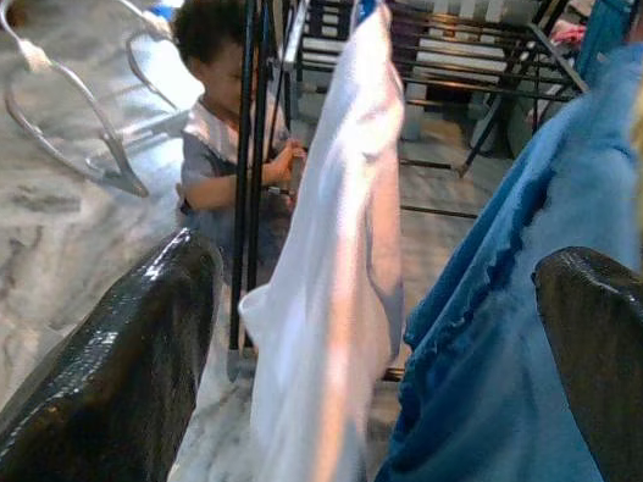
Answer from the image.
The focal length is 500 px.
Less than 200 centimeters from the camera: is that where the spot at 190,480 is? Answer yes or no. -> Yes.
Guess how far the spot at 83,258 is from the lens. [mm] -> About 1141 millimeters.
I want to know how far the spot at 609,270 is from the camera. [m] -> About 0.084 meters.
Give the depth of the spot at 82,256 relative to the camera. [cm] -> About 114.4 centimeters.
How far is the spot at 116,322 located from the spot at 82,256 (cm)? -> About 119.4 centimeters.
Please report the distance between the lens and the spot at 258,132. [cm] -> About 79.7 centimeters.
